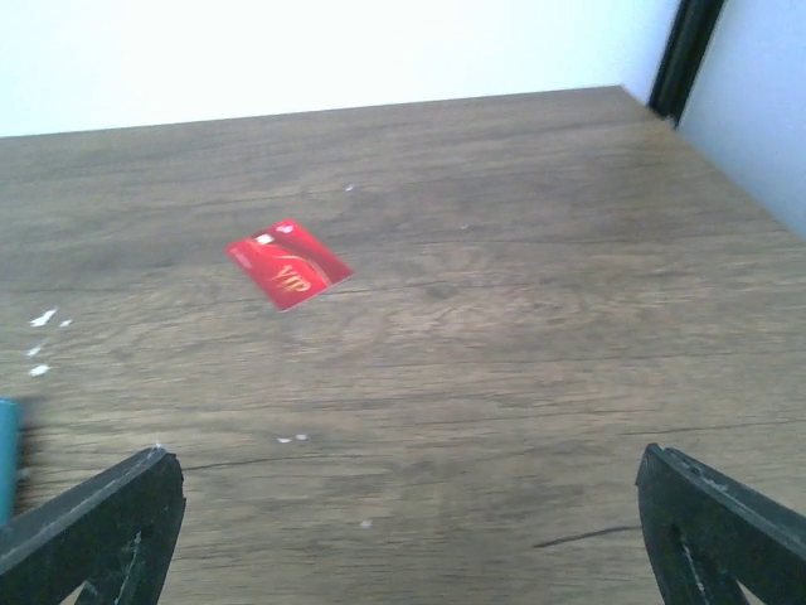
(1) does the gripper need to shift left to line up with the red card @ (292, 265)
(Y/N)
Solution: Y
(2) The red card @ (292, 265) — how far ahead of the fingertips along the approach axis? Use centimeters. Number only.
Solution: 24.3
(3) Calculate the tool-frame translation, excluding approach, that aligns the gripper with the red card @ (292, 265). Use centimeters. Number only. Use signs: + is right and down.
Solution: (-7.9, 4.8)
